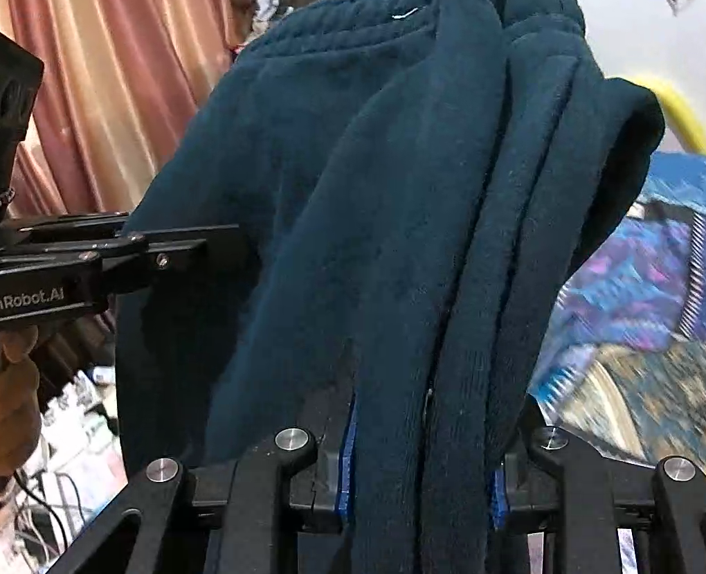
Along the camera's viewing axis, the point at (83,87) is one hundred twenty-four centimetres out.
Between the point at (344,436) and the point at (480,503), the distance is three centimetres.
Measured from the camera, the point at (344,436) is eight centimetres away.
